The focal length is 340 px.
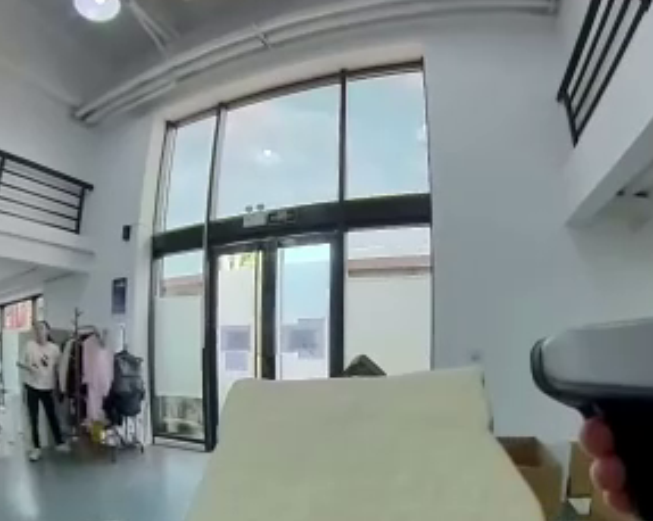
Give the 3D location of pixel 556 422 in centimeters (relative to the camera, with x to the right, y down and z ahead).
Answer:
(189.8, 121.6, 222.9)

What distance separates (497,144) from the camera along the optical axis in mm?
3050

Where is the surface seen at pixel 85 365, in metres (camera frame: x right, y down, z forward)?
(-2.848, 1.045, 3.479)

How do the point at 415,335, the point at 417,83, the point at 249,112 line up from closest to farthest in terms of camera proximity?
the point at 415,335 → the point at 417,83 → the point at 249,112

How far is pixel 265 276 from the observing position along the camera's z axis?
3.796m

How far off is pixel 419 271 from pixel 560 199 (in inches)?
56.81

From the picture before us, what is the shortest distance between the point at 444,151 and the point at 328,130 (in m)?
1.385

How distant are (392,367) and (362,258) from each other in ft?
3.731

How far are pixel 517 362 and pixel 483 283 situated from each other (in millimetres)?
736

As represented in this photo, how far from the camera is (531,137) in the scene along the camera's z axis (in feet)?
9.694

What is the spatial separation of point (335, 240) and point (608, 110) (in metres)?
2.556

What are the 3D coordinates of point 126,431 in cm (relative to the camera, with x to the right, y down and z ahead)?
(-234.8, 179.6, 330.1)

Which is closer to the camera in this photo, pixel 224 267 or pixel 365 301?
pixel 365 301

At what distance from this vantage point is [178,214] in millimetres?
4533

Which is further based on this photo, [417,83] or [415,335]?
[417,83]

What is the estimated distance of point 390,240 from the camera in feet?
11.380

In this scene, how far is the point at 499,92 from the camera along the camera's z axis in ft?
10.399

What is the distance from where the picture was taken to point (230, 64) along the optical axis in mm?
4305

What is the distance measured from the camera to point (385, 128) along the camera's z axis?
3761mm

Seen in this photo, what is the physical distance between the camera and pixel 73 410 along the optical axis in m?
3.459

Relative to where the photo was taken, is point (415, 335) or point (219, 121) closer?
point (415, 335)

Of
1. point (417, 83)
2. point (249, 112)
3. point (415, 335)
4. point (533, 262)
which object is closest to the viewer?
point (533, 262)

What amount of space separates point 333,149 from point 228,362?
8.667 ft
